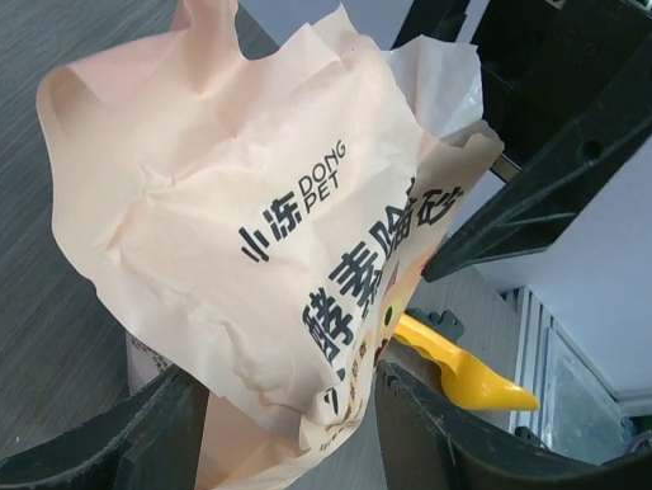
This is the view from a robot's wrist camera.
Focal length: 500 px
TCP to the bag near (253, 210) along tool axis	4.8 cm
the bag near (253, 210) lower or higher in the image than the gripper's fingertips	higher
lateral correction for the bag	left
